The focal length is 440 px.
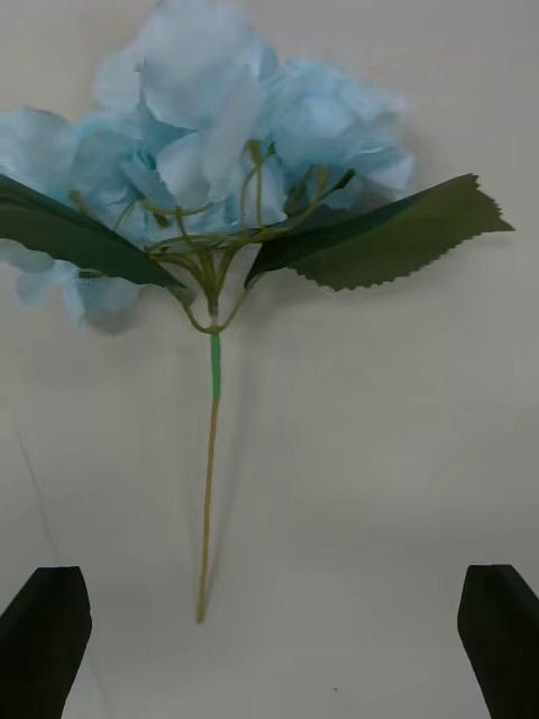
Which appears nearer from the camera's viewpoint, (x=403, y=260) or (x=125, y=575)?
(x=403, y=260)

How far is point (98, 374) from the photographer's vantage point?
23.4 centimetres

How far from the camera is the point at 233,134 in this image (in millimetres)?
145

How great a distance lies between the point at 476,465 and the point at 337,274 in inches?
4.79

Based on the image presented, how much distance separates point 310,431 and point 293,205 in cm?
11.3

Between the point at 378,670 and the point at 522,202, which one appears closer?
the point at 522,202

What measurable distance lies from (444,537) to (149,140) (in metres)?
0.235

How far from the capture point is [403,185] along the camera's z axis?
170 mm

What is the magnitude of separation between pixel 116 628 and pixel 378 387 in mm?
213

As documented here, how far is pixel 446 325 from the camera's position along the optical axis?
214 millimetres

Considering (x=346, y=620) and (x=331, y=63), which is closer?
(x=331, y=63)

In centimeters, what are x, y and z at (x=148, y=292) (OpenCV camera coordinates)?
(-5.8, -3.5, 22.3)

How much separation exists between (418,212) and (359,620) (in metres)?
0.221

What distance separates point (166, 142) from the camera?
15.4cm

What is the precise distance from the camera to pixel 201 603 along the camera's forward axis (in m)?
0.255

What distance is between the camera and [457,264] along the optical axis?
208mm

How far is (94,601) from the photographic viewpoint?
26.2 centimetres

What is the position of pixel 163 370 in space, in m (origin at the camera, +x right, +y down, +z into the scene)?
(-0.052, 0.005, 0.230)

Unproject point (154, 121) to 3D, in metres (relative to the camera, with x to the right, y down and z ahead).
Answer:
(-0.038, -0.083, 0.151)

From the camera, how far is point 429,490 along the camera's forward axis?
231 mm

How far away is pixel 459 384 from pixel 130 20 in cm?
23.1
